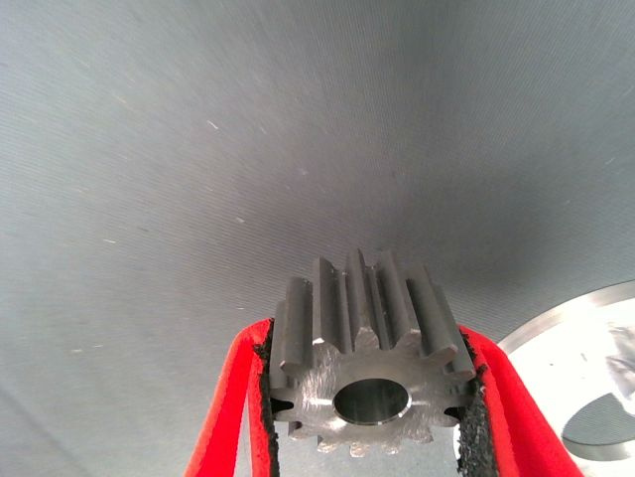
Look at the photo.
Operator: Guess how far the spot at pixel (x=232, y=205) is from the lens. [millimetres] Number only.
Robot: 114
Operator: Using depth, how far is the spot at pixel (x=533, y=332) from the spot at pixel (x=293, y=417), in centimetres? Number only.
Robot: 9.4
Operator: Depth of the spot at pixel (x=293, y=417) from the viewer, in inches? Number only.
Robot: 3.1
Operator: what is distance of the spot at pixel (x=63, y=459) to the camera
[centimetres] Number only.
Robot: 18.1
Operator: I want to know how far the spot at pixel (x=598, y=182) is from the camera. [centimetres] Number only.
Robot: 10.9
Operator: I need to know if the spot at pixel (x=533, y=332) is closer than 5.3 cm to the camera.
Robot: no
